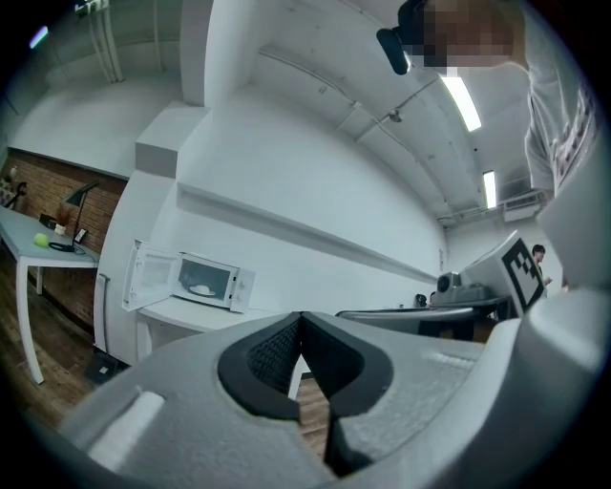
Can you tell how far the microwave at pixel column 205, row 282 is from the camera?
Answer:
72.7 cm.
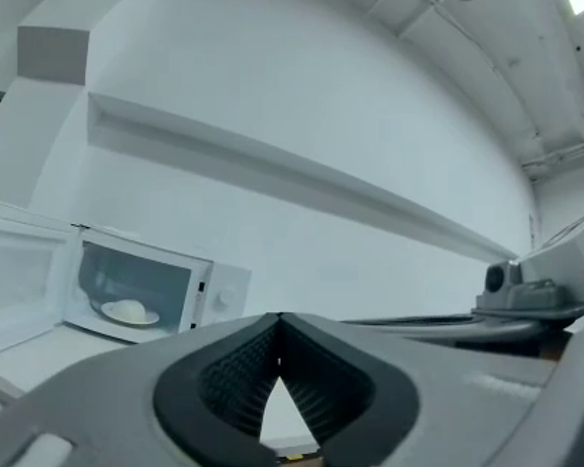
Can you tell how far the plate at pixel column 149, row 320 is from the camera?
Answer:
48.1 cm.
